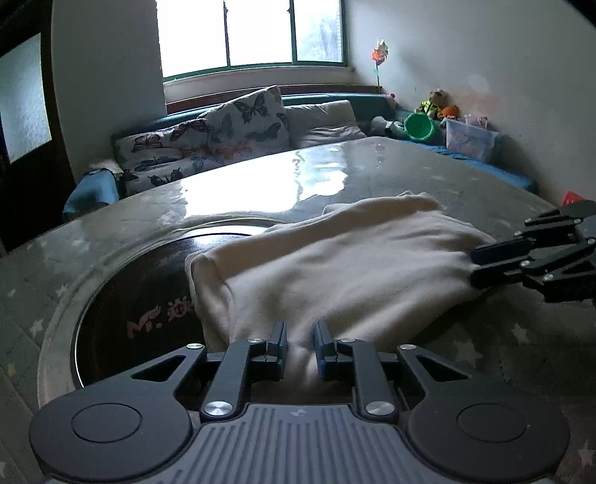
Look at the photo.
Between point (444, 142) and the dark round inset at (137, 293), which is further from where the shot was taken? Answer: point (444, 142)
What's the camera depth reading for the green bucket at (418, 126)? Answer: roughly 6.3 ft
please estimate depth for the round table at (391, 171) Answer: roughly 1.5 ft
Say the depth of point (128, 127). Answer: roughly 4.8 ft
How far from the camera would you say point (262, 94) is? Answer: roughly 5.4 ft
